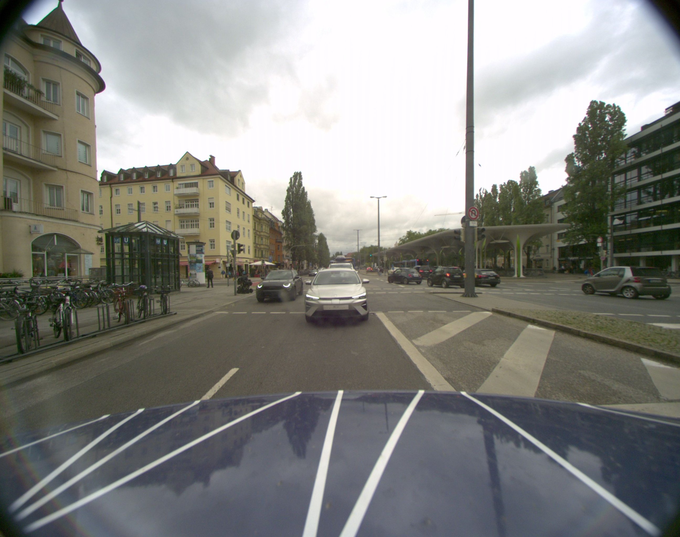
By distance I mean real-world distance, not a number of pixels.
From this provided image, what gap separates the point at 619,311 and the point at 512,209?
69.0 metres

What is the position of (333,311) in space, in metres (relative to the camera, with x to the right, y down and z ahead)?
(-0.20, 0.99, 5.86)

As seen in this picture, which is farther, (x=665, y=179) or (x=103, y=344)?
(x=665, y=179)

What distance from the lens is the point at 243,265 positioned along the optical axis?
4823cm

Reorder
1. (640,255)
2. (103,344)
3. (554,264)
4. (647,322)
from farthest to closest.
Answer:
(554,264)
(640,255)
(647,322)
(103,344)

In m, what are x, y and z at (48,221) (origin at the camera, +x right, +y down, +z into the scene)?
(-19.81, -3.36, 16.16)

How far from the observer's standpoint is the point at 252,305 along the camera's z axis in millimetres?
10996

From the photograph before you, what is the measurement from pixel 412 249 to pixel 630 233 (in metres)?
38.8

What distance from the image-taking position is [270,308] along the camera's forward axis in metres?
10.1

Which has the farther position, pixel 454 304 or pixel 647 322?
pixel 454 304

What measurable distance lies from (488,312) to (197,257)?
22.8 metres

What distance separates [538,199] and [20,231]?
254 ft

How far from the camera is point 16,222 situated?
14680mm

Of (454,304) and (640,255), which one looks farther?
(640,255)

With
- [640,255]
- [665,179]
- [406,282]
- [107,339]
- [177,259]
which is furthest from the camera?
[640,255]

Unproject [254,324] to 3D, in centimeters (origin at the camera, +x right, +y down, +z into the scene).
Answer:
(-268, 163, 734)

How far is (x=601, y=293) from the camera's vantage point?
488 inches

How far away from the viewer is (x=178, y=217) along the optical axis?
1659 inches

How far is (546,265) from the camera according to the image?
193 ft

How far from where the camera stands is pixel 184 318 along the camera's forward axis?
815 cm

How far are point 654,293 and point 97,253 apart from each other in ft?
114

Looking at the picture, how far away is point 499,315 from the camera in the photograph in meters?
7.05

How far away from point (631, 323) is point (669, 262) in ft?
154
